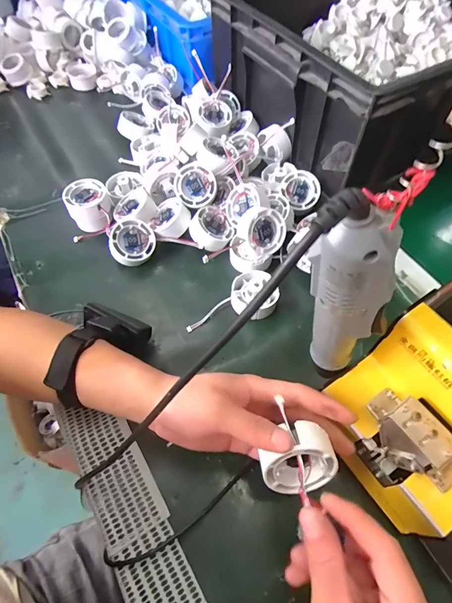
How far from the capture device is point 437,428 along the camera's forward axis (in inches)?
9.84

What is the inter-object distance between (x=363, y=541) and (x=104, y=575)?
0.350 meters

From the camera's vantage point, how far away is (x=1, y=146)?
24.36 inches

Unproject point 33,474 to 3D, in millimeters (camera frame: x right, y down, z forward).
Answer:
(-540, 484, 998)

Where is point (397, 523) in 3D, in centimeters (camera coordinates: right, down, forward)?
(14.0, 18.1, 28.9)

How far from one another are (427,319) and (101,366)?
25.6cm

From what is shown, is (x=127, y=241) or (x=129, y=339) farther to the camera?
(x=127, y=241)

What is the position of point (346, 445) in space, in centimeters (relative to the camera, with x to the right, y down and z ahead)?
(9.1, 10.9, 27.0)

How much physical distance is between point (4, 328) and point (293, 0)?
0.652m

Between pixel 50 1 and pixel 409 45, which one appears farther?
pixel 50 1

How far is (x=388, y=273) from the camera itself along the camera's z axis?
0.186 meters

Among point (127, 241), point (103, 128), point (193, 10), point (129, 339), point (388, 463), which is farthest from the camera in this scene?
point (103, 128)

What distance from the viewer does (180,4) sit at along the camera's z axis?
0.693m

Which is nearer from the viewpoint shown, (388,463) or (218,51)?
(388,463)

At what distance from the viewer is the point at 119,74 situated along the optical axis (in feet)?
2.097

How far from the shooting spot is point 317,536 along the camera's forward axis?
213mm

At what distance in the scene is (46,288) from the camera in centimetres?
43.2

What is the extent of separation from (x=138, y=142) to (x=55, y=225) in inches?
7.27

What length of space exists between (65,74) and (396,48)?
59.1 cm

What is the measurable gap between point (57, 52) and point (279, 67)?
19.17 inches

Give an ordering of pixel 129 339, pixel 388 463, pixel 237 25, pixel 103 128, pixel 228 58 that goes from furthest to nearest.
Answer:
pixel 103 128
pixel 228 58
pixel 237 25
pixel 129 339
pixel 388 463

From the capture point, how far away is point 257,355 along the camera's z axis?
421mm

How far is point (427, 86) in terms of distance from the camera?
1.269ft
